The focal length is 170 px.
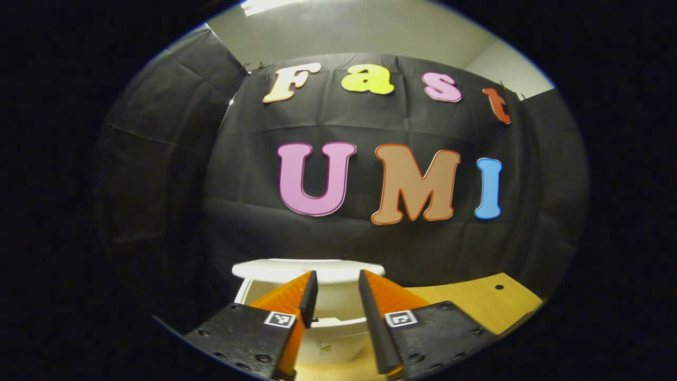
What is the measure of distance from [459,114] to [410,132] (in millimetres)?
269

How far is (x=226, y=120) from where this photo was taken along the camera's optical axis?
672 mm

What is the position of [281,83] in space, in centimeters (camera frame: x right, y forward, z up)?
(-28.9, 63.8, 62.1)

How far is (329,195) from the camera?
0.57 meters

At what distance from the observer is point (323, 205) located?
0.58m

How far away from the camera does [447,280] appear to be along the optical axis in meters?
0.52

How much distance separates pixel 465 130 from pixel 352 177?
51.0 centimetres

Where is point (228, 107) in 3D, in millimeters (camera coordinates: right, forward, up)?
(-628, 680, 548)

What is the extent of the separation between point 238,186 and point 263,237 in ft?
0.90

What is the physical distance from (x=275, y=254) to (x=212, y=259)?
469 mm

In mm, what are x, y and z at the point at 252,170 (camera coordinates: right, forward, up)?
(-363, 632, 104)

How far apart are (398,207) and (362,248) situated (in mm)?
211

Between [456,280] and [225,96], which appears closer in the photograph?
[456,280]

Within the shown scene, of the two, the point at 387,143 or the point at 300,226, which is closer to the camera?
the point at 387,143

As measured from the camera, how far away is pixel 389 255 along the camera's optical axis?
0.55 meters

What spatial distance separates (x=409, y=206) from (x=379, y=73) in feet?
2.16

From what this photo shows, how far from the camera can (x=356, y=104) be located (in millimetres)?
566

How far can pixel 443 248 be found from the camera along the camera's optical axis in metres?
0.52

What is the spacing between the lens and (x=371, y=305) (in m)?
0.08

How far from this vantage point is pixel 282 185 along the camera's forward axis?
0.61m
